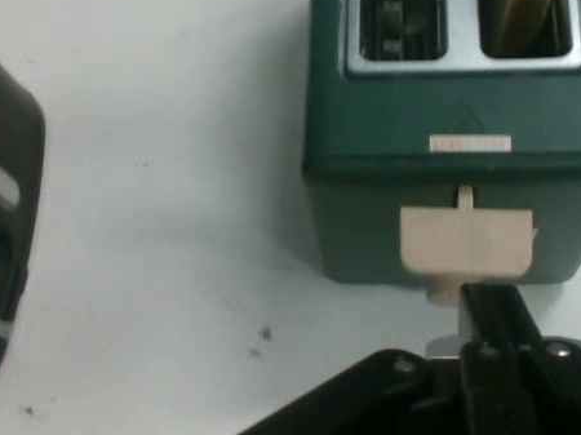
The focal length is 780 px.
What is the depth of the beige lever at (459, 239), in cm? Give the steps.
Actual size: about 5.1 cm
Opposite edges: (401, 253), (532, 223)
Apparent size = sqrt((532 - 401)^2 + (253 - 223)^2) = 134 px
Distance = focal length * actual size / apparent size = 780 * 5.1 / 134 = 29.7 cm
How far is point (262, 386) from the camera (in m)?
0.43
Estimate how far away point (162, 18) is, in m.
0.52
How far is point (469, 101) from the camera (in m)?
0.29
